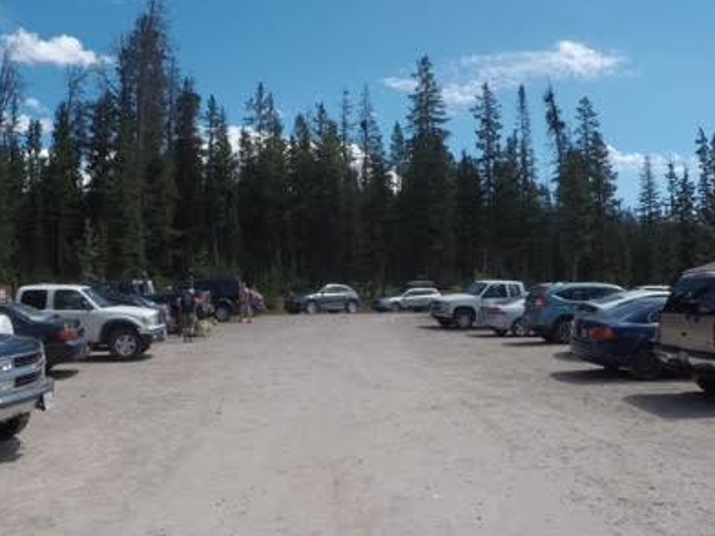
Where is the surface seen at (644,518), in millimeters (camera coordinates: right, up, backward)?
(2339, -2044, -6428)

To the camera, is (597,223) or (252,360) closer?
(252,360)

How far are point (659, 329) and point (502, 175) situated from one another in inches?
2536

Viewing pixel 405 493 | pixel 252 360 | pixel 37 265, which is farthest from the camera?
pixel 37 265

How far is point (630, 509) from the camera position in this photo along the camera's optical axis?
6.69 metres

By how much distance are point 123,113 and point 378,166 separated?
94.4 feet

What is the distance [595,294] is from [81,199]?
166ft

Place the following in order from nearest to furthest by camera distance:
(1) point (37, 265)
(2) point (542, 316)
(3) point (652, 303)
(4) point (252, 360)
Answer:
(3) point (652, 303) < (4) point (252, 360) < (2) point (542, 316) < (1) point (37, 265)

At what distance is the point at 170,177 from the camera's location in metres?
62.9

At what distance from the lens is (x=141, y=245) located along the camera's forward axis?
154 ft

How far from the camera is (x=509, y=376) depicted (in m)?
15.6

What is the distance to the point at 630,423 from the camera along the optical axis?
35.1 feet

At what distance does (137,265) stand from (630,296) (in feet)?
118

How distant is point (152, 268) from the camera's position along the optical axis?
59.8 meters

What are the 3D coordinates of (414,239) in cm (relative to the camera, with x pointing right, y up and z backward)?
(524, 255, -7332)

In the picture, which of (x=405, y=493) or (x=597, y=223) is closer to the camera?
(x=405, y=493)

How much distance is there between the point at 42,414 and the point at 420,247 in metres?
62.7

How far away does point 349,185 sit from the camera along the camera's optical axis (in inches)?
3080

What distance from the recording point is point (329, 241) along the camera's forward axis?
7457cm

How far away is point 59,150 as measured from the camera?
6426 cm

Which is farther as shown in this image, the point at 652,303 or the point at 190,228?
the point at 190,228

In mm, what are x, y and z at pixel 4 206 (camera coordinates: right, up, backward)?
(-24649, 4268, -54895)

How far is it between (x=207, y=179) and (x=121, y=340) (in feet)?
181
